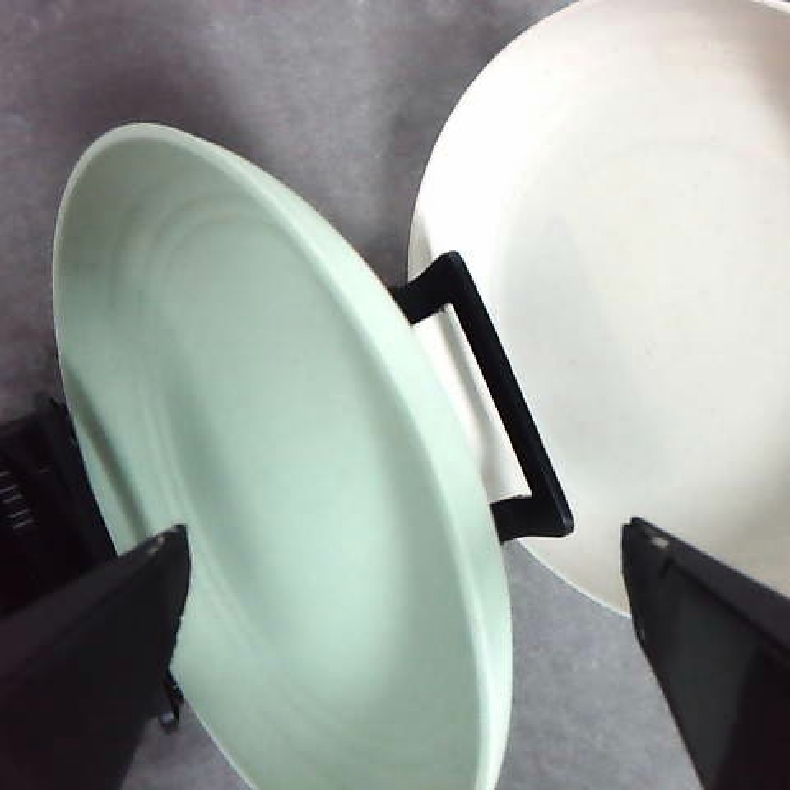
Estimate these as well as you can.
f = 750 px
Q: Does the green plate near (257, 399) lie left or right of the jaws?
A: left
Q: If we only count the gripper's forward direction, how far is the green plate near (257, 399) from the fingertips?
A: 8.4 centimetres
